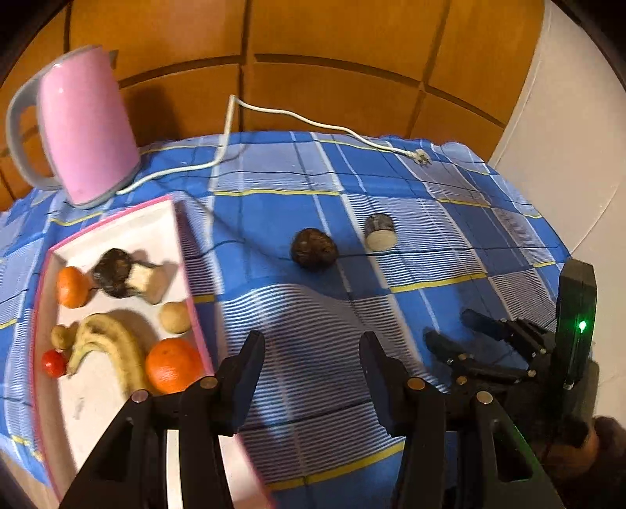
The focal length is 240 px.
Q: What is the distance between the camera and pixel [475, 325]? Roughly is fine.
A: About 196 millimetres
Q: What is the distance between the camera and pixel [232, 291]? Roughly is fine.
A: About 192 millimetres
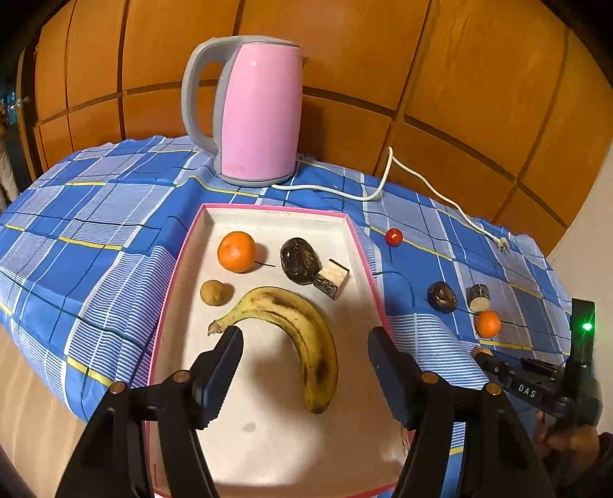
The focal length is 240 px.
Q: What is the distance between the camera and pixel [402, 407]? Roughly is fine.
A: About 67 millimetres
Q: What is the distance between the camera and pixel [331, 127]? Roughly is fine.
A: About 445 millimetres
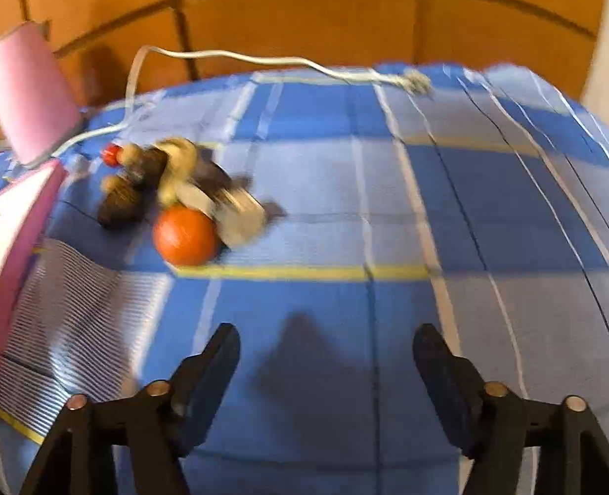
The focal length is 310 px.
Q: What is the distance between the camera and pixel [457, 103]? Roughly is fine.
A: About 321 millimetres
Q: What is the distance between the camera and pixel [333, 248]? Roughly is fine.
A: About 192 millimetres
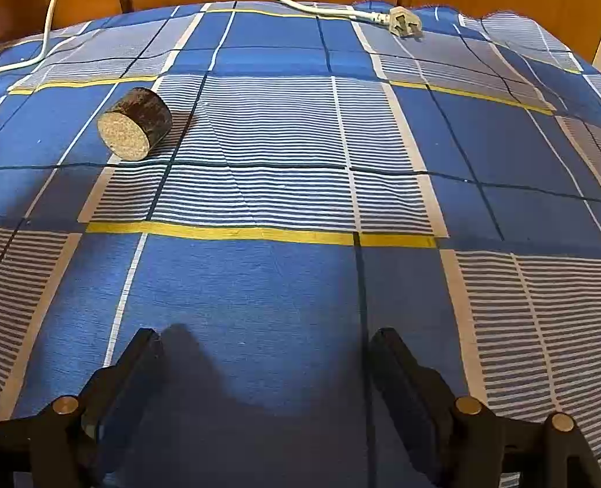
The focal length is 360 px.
Q: What is the distance between the camera and pixel [328, 157]? Roughly is fine.
A: About 187 millimetres
Q: What is the distance between the camera and pixel [247, 130]? Roughly is fine.
A: About 200 millimetres
